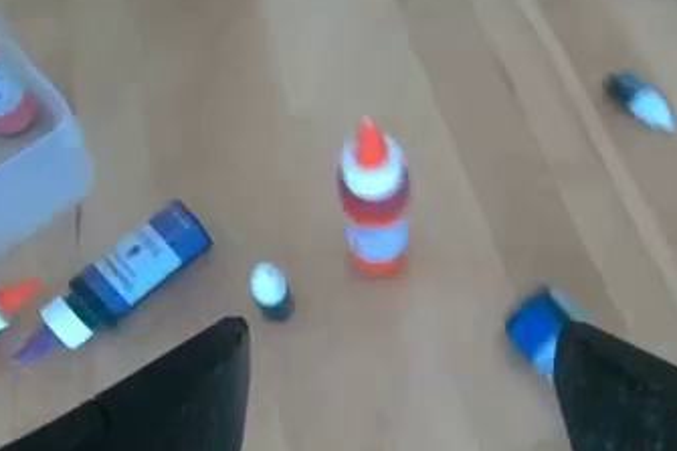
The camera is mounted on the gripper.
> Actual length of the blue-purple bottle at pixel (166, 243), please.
12 centimeters or so.
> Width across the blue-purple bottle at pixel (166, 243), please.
3 centimeters wide.
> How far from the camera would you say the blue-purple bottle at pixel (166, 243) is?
The depth is 36 centimeters.
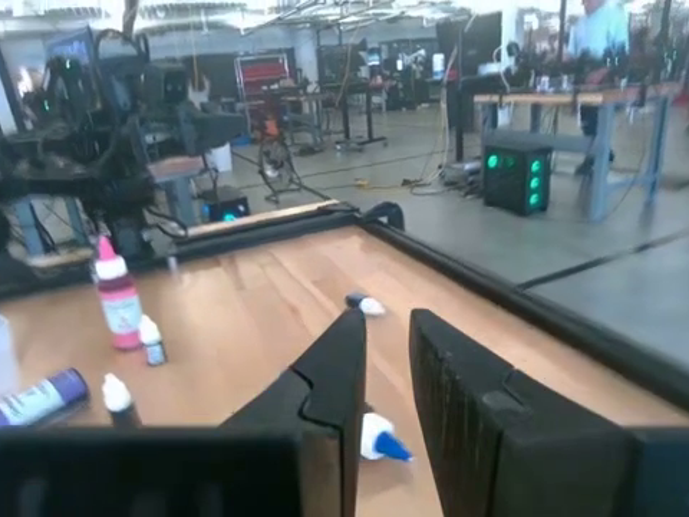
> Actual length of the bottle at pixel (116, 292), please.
12 centimeters or so.
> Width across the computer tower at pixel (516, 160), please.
49 centimeters wide.
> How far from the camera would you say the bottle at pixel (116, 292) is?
The depth is 47 centimeters.
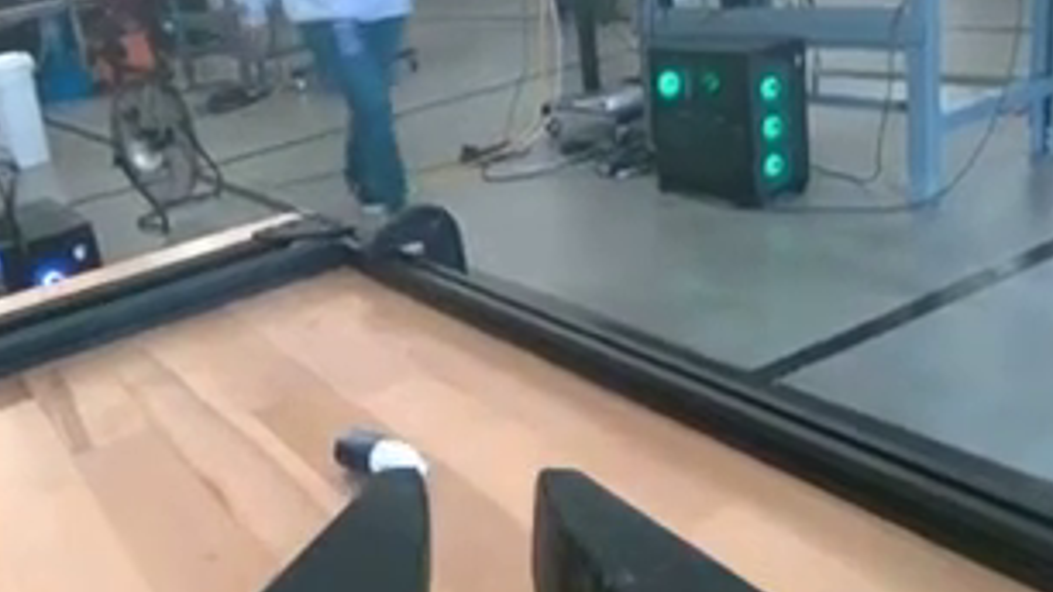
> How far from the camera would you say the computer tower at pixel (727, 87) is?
The depth is 335 centimeters.
